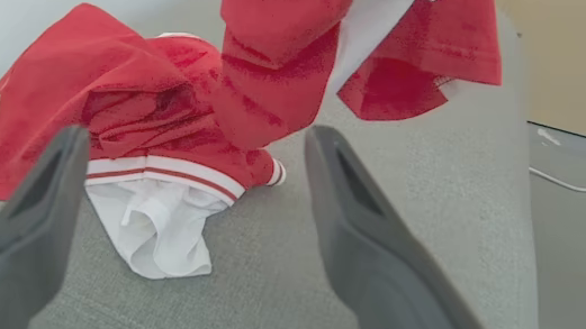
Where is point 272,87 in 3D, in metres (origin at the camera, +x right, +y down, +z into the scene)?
(-0.009, -0.037, 0.263)

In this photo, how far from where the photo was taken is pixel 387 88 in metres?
0.338

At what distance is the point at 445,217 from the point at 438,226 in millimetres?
15

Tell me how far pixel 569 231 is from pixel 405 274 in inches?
45.95

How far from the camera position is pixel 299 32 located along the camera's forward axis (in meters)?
0.237

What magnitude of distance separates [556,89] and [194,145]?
119.6 cm

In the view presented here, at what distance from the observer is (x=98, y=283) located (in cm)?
35.2

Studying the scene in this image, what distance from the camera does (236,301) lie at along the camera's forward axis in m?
0.355

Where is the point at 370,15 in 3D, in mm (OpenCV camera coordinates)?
(33, -64, 240)

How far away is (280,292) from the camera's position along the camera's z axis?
0.364m

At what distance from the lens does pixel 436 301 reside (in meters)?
0.084

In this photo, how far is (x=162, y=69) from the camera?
382 millimetres

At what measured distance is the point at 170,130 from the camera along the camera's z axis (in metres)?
0.388

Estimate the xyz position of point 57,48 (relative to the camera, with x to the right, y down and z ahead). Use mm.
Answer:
(-181, -90, 397)

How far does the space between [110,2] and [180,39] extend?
0.461 m

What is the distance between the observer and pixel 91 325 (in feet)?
1.124
